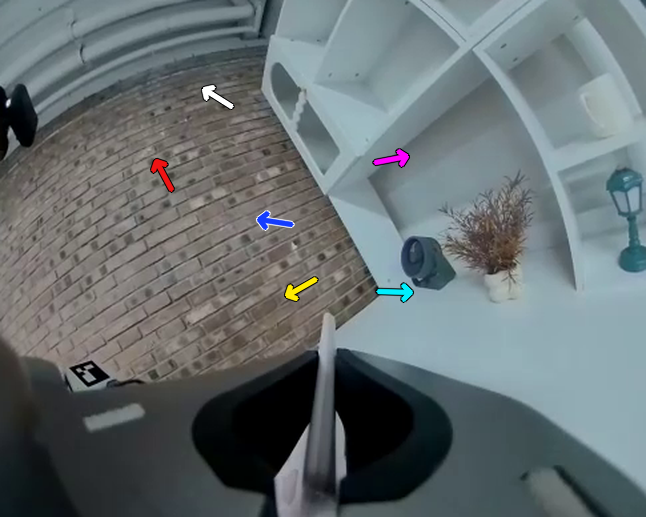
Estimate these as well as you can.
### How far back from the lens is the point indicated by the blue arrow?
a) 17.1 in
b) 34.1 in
b)

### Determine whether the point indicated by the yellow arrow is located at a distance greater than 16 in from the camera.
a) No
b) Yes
b)

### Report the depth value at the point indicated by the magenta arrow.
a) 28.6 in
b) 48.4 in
a)

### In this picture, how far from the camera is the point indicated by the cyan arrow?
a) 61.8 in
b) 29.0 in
b)

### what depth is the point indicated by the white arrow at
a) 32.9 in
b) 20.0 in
a)

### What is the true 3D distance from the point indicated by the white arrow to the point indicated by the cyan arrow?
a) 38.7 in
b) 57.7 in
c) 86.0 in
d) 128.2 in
b)

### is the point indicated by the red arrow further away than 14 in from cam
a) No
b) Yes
b)

